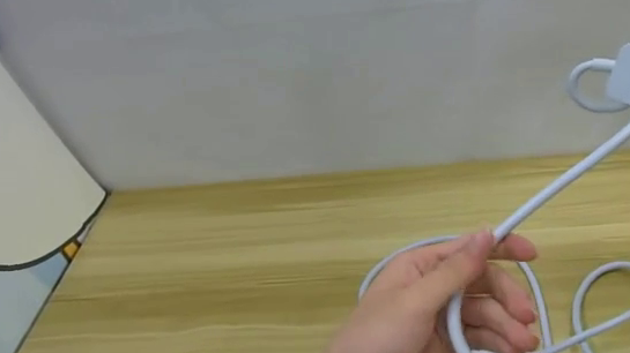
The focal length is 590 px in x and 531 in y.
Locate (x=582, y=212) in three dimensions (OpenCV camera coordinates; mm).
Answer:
(298, 45, 622)

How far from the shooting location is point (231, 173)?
0.790 meters

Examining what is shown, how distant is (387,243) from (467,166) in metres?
0.158

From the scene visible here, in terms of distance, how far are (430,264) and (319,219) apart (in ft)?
1.257

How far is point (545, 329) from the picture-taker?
52.0 cm

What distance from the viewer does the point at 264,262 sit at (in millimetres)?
684

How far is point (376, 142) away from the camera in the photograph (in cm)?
72.7

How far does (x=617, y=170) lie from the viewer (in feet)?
2.113

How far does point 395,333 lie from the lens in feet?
1.014

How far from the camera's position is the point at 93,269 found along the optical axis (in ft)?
2.431

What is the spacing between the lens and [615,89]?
1.237ft

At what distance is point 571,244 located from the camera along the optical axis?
0.603 m

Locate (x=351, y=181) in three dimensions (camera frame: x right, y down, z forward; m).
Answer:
(0.047, 0.007, 0.744)

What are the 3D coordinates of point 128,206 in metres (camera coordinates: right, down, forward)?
(-0.234, 0.042, 0.812)
